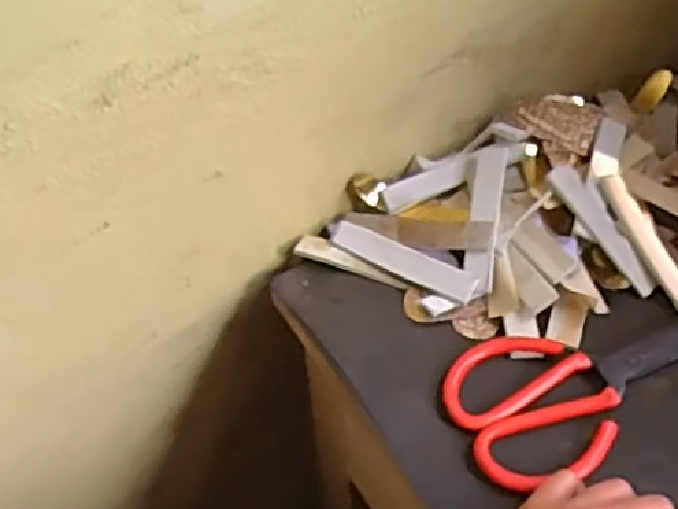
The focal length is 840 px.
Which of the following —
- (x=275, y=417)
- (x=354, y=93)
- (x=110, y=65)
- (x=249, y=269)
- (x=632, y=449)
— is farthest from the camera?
(x=275, y=417)

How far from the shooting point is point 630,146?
603 mm

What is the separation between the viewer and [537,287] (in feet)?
1.768

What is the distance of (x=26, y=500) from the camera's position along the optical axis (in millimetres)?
629

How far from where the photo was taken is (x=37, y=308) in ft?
1.654

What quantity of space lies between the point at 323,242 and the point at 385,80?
0.119m

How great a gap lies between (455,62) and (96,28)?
249 millimetres

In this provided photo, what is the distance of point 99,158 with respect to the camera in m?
0.461

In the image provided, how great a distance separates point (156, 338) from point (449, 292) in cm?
20.1

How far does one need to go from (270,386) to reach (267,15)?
326 mm

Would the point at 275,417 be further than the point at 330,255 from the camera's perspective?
Yes

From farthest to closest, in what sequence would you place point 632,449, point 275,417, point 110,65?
1. point 275,417
2. point 632,449
3. point 110,65

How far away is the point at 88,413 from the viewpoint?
591mm

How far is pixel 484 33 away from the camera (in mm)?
563

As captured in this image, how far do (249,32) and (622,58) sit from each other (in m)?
0.362

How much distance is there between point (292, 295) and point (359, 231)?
0.065 meters

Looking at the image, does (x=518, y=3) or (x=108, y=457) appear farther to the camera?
(x=108, y=457)

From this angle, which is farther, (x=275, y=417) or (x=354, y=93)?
(x=275, y=417)

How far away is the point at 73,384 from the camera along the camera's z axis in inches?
22.21

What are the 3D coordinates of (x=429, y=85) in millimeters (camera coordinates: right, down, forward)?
(62, -115, 567)

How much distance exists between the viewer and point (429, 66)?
555 millimetres

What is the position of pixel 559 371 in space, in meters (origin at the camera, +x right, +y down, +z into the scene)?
(0.137, 0.072, 0.510)

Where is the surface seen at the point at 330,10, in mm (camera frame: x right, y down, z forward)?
(-4, -139, 481)
